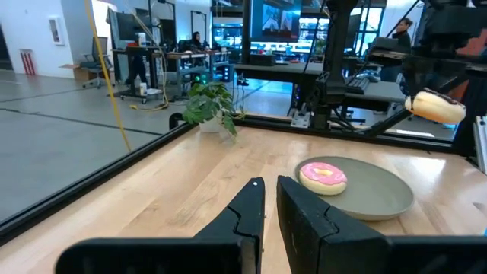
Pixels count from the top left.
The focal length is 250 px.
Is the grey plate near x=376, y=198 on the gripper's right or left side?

To reach the grey plate near x=376, y=198, the hand has to go right.

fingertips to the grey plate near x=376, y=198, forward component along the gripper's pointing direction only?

Moving straight along its axis, the tool tip reaches the level of the grey plate near x=376, y=198 after 27 cm.

